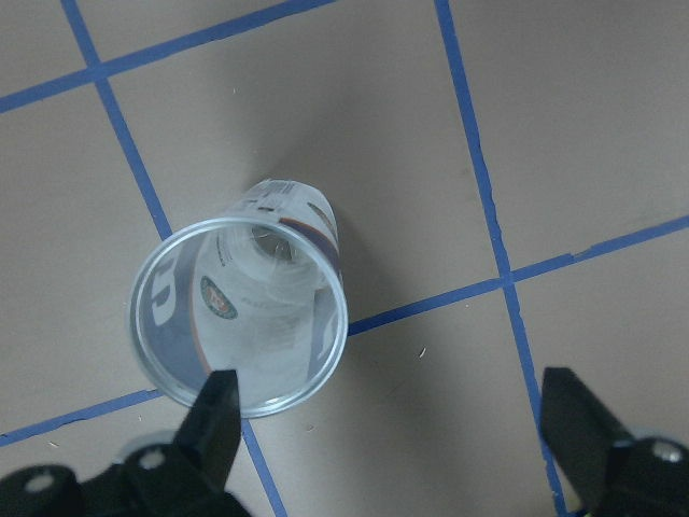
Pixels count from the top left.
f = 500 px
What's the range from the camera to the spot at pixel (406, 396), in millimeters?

around 421 millimeters

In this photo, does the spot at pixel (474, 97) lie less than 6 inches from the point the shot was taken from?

no

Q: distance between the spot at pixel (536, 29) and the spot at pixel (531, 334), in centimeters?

around 23.3 centimeters

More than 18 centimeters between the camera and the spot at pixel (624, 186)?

yes

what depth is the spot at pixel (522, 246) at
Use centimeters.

around 39.5 centimeters

